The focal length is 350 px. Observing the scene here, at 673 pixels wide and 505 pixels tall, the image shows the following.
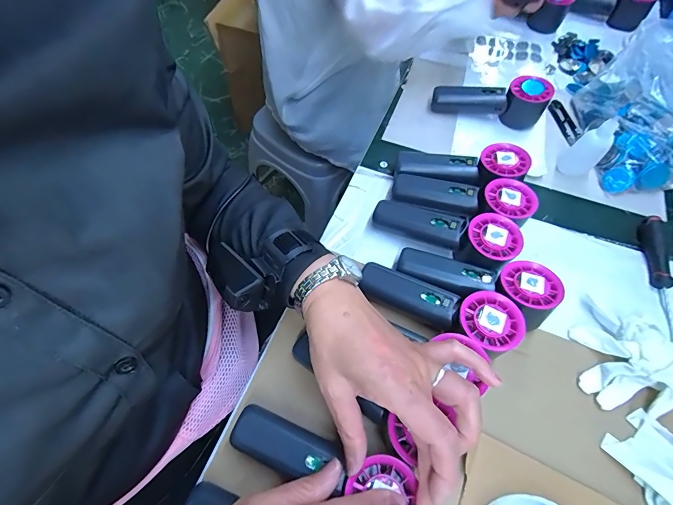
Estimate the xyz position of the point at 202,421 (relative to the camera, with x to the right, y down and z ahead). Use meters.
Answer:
(-0.134, 0.169, 0.351)

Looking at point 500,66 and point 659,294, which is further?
point 500,66

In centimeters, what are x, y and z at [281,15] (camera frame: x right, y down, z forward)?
(-9.4, -40.4, 59.9)

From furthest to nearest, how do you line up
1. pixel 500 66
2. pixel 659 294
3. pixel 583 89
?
pixel 500 66 → pixel 583 89 → pixel 659 294

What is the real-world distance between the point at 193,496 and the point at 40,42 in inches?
12.10

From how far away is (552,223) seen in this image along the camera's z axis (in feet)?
1.497

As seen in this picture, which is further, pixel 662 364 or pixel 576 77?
pixel 576 77

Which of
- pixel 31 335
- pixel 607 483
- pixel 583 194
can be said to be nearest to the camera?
pixel 31 335

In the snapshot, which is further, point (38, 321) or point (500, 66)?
point (500, 66)

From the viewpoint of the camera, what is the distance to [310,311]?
0.280 m

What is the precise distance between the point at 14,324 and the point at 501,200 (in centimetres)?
42.6

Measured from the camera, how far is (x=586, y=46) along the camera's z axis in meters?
0.644

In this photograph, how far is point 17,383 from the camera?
0.149m

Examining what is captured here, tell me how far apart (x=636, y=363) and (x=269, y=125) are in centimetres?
81.5

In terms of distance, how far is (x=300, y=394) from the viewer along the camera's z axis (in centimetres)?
34.8

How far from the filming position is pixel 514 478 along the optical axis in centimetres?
31.3

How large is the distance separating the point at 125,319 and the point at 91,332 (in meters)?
0.018

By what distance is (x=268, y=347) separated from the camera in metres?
0.363

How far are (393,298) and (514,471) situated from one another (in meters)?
0.180

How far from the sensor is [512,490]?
0.308m

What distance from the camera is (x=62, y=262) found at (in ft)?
0.524

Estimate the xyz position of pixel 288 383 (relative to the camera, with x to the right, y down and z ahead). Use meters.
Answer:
(-0.048, 0.130, 0.352)

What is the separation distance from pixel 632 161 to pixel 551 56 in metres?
0.283
